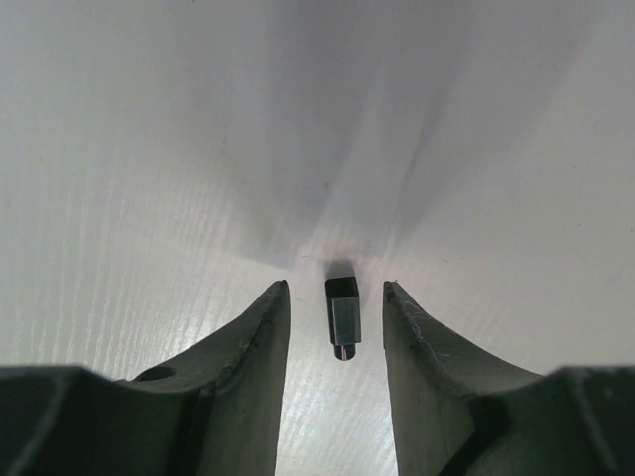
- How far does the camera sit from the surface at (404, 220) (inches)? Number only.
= 6.1
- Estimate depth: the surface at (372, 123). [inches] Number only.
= 5.4
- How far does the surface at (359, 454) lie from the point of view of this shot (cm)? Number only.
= 21.8
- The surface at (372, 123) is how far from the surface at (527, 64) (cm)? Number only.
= 5.2
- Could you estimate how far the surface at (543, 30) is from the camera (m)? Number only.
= 0.125
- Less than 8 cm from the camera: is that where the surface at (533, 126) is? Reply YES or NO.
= NO
